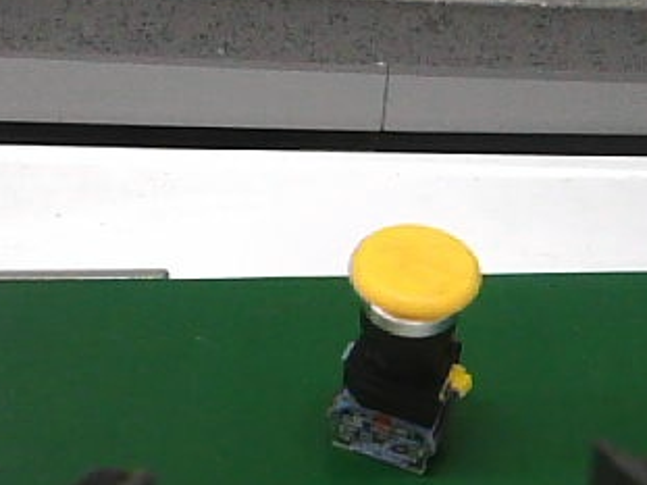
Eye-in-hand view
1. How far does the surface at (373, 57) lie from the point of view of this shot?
54.7 cm.
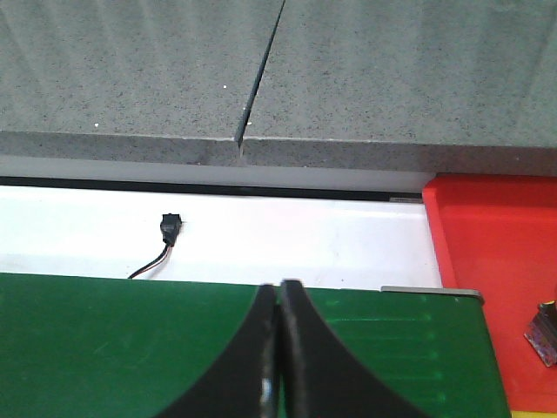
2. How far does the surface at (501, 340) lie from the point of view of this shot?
38.5 cm.
